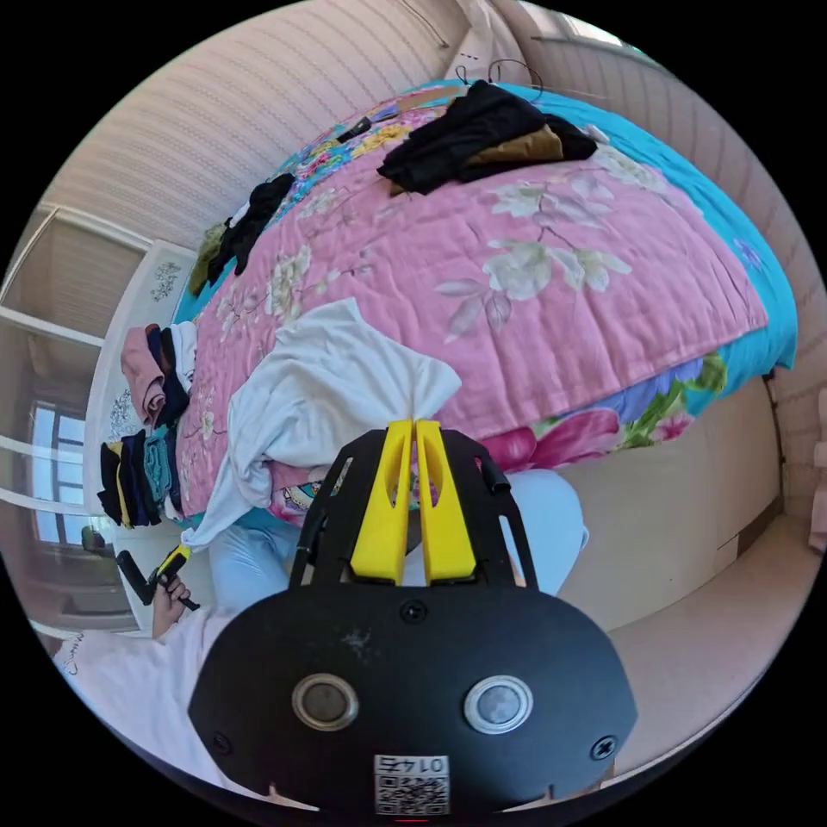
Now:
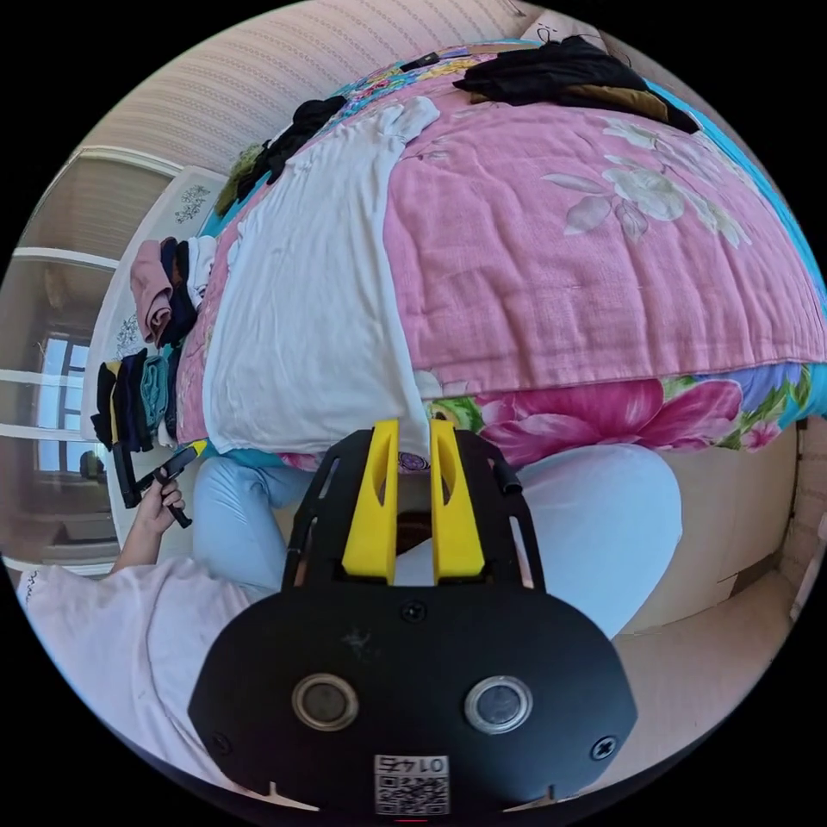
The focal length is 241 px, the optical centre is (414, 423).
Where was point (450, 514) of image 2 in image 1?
moved
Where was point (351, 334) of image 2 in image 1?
[323, 428]
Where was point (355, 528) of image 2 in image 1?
moved
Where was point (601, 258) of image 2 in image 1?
[471, 353]
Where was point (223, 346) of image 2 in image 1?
[222, 431]
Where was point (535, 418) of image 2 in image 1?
hidden
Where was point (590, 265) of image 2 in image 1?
[463, 362]
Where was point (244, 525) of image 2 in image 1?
[260, 577]
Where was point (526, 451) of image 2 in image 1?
hidden
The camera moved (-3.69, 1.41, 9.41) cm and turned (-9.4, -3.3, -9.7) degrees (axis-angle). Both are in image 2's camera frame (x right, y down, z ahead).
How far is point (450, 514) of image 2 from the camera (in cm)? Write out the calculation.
In image 1: it moved, so can't triangulate
Estimated depth ~ 7.2 cm
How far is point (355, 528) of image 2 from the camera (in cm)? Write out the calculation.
In image 1: it moved, so can't triangulate
Estimated depth ~ 6.8 cm
